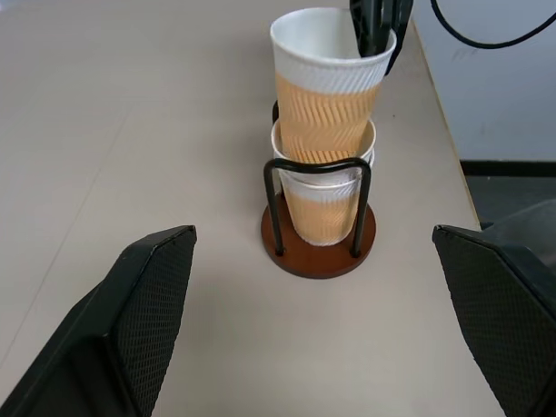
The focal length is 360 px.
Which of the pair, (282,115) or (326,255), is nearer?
(282,115)

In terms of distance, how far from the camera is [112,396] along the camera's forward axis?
6.3 centimetres

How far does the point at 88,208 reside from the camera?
36.4cm

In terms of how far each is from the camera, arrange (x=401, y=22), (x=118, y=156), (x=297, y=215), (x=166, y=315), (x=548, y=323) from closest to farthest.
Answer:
(x=548, y=323) → (x=166, y=315) → (x=401, y=22) → (x=297, y=215) → (x=118, y=156)

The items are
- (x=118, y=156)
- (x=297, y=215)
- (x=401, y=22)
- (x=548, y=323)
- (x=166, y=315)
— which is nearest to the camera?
(x=548, y=323)

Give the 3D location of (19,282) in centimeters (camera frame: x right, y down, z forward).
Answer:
(-23.5, 6.7, 32.0)

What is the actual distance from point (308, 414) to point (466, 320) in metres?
0.191

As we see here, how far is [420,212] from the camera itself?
1.072 ft

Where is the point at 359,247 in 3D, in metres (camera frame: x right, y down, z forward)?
(0.065, 0.031, 0.288)

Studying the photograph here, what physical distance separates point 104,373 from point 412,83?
46.0 centimetres

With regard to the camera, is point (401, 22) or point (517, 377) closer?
point (517, 377)

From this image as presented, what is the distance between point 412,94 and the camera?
0.424 m

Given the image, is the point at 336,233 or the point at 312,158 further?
the point at 336,233

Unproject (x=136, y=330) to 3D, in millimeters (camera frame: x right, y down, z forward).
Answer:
(-26, 23, 66)

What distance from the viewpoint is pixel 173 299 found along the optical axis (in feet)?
0.282

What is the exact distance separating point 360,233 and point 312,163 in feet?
0.267

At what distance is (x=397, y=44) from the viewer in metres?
0.205

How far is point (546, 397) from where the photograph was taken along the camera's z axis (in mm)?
61

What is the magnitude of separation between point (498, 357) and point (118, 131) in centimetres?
44.8

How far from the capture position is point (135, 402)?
2.60 inches

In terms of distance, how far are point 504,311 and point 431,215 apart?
0.886 ft

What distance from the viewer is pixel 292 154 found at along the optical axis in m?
0.240

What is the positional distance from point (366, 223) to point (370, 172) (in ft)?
0.319
